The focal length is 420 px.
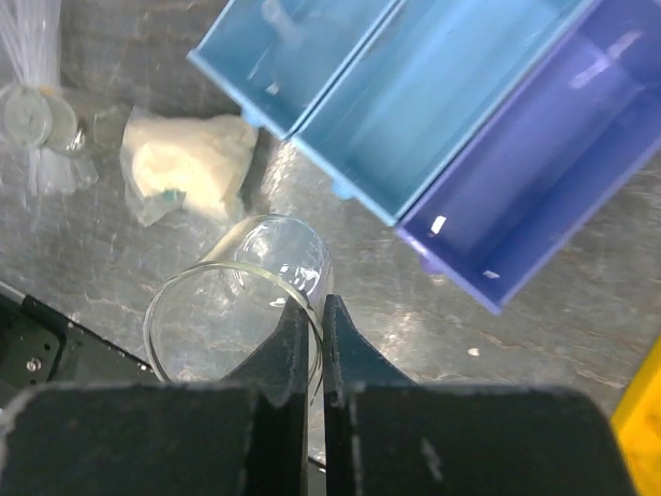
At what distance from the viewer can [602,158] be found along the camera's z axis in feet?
0.820

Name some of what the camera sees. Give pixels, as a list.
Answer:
- clear beaker [235, 297]

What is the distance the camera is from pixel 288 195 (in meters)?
0.316

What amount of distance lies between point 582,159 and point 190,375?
0.271 metres

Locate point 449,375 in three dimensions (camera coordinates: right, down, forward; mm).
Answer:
(91, 97, 323)

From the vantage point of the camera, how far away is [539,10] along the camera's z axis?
270mm

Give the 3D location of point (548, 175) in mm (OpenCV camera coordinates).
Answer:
(149, -49, 286)

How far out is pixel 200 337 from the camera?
0.139m

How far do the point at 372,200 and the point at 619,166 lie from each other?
0.133 metres

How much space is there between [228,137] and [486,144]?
0.581 ft

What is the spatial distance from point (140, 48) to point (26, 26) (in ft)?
0.245

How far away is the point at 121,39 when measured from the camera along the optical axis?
313 millimetres

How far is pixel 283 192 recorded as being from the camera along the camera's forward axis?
31.6 cm

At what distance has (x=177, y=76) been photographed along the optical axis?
0.312 meters

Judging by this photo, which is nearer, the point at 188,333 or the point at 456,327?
the point at 188,333

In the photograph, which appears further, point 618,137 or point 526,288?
point 526,288

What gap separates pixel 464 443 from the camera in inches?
1.25

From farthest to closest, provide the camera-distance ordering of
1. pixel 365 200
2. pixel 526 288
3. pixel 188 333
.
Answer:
pixel 526 288
pixel 365 200
pixel 188 333
